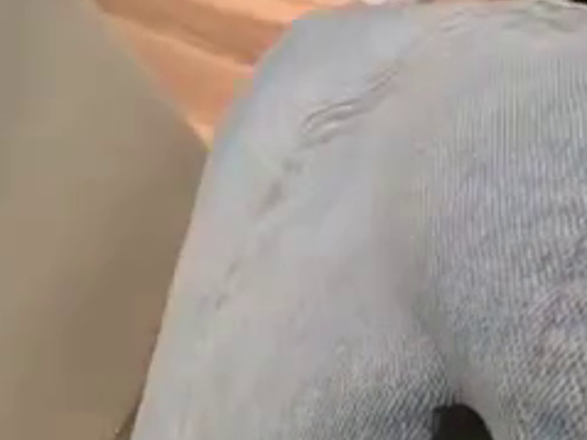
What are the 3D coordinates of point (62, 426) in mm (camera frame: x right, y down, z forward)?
(-99, 90, 356)

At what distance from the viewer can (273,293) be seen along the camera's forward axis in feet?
0.429

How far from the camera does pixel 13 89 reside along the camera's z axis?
278 mm

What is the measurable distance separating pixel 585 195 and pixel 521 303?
0.016 meters

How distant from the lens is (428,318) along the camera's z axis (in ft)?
0.339

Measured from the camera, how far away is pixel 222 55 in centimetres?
50.3

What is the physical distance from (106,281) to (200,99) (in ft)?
0.573

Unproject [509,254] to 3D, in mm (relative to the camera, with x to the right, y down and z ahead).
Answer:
(27, 4, 97)

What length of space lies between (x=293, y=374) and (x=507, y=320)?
1.45 inches

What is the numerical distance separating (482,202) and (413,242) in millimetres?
11

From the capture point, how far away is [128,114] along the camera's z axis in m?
0.322

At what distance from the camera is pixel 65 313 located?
332mm

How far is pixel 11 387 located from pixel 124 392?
0.068m

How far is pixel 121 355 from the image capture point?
0.370 m

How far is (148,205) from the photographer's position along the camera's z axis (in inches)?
13.70

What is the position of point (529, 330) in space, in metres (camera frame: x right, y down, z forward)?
(0.028, 0.013, 0.090)

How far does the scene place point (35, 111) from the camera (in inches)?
11.33
